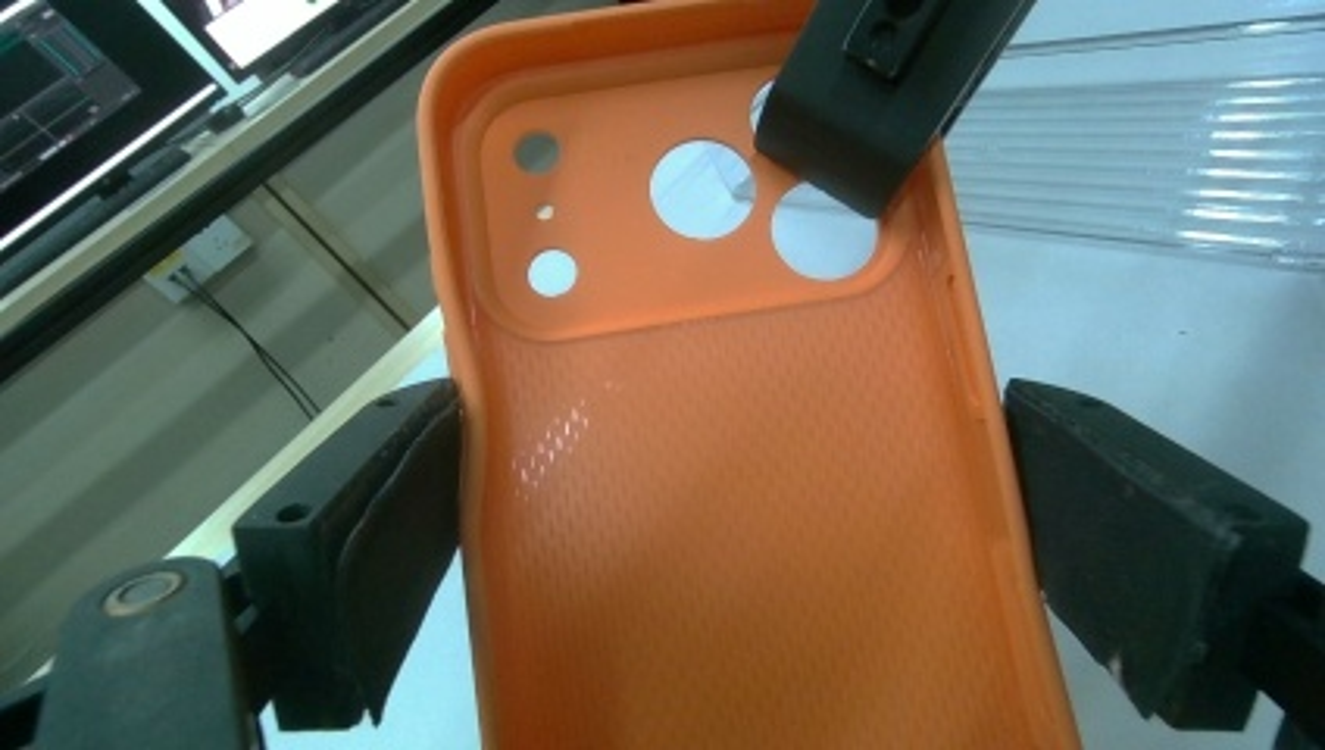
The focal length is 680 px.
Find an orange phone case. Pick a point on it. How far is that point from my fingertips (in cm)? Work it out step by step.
Where the fingertips would meet: pixel (721, 420), depth ~ 11.4 cm
Orange phone case: pixel (748, 548), depth ~ 8.9 cm
Ahead = object depth - fingertip depth = 8.9 - 11.4 = -2.5 cm
Right of the fingertips ~ 0.1 cm
Down from the fingertips ~ 1.5 cm
Straight-line distance = sqrt(ahead**2 + right**2 + down**2) = sqrt((-2.5)**2 + 0.1**2 + 1.5**2) = 2.9 cm
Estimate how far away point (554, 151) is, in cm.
10.0
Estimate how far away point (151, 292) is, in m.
1.18
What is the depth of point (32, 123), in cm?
130.5
